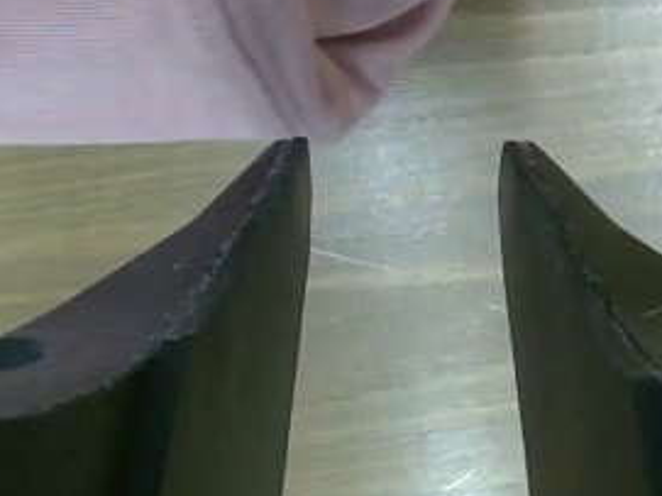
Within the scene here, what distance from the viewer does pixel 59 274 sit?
0.224m

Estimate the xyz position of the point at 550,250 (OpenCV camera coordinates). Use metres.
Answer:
(0.024, 0.000, 0.104)

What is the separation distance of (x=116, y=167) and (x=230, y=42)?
0.066 metres

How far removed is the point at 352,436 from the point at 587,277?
14.9 cm

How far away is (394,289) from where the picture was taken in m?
0.215

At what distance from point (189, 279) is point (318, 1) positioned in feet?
0.261

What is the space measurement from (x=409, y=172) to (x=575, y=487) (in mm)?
119

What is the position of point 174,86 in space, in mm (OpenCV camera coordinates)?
(-26, -28, 161)

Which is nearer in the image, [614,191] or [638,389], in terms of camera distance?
[638,389]

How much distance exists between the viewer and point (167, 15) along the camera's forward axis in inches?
6.01

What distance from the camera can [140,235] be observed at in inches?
8.53

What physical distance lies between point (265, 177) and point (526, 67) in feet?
0.257

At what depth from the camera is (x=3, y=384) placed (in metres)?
0.066

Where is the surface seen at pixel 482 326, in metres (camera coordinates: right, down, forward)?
(0.033, 0.016, 0.216)

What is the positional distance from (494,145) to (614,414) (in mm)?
129

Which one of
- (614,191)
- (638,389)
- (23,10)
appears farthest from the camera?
(614,191)

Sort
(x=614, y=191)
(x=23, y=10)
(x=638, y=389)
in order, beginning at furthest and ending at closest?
1. (x=614, y=191)
2. (x=23, y=10)
3. (x=638, y=389)

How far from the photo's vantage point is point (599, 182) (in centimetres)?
19.6

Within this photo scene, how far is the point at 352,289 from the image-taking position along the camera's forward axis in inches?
8.50

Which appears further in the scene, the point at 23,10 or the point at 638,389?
the point at 23,10

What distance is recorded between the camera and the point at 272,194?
0.122 m

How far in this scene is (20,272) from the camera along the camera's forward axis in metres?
0.225
